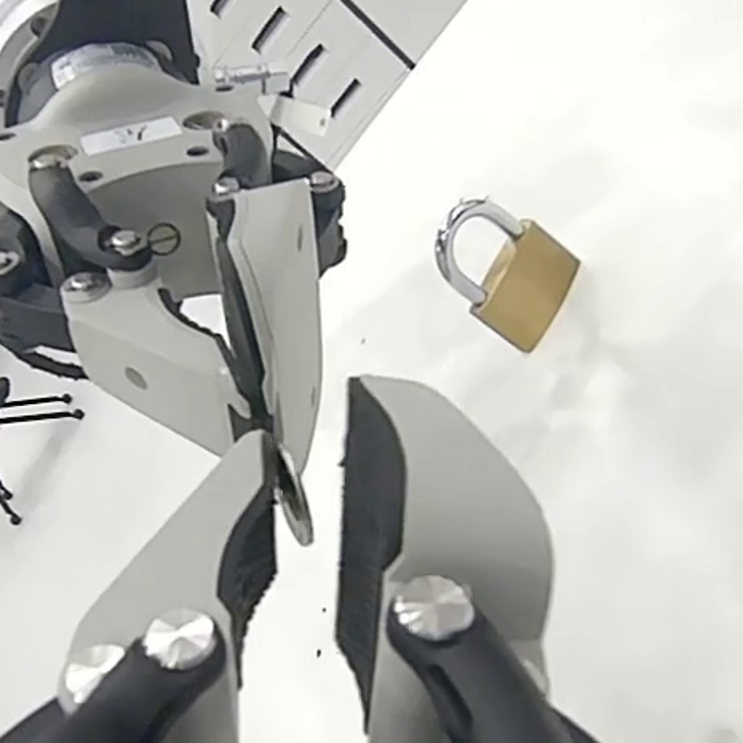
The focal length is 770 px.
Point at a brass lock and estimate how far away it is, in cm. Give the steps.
Position in the image: (523, 278)
Opposite edges: (470, 313), (533, 222)
Apparent span = √((533 − 470)² + (313 − 222)²) = 111 px
Physical span ≈ 4.2 cm
Distance from the camera = focal length × physical span / apparent span = 770 × 4.2 / 111 = 29.1 cm
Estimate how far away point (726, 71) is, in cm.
29.2
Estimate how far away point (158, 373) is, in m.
0.149
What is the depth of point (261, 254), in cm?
14.1
